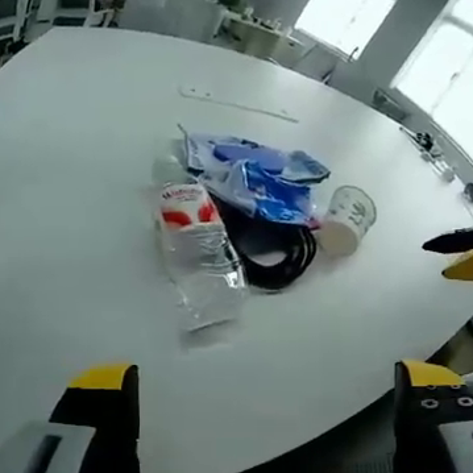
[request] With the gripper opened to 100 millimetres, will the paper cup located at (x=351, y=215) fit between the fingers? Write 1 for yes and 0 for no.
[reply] 1
